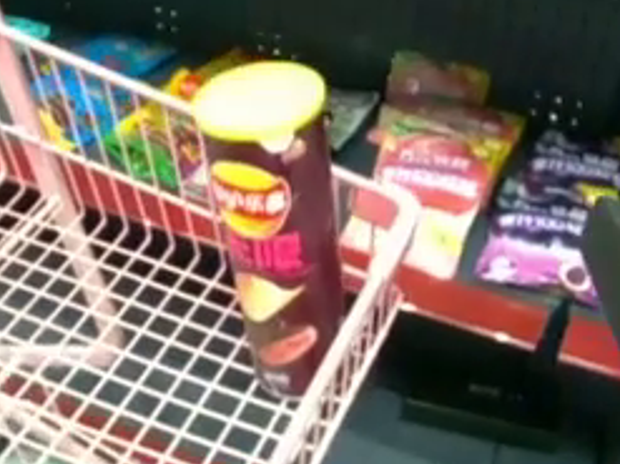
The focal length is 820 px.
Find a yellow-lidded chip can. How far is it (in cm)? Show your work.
Pixel: (264, 99)
Edges: (225, 233), (335, 224)
Size in the image = sqrt((335 - 225)^2 + (233 - 224)^2) = 110 px
Real size: about 6.1 cm
Distance from the camera = focal length * real size / size in the image = 820 * 6.1 / 110 = 45.5 cm
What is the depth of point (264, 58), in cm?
100.1
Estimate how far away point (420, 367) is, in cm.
108.5
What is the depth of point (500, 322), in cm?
73.3
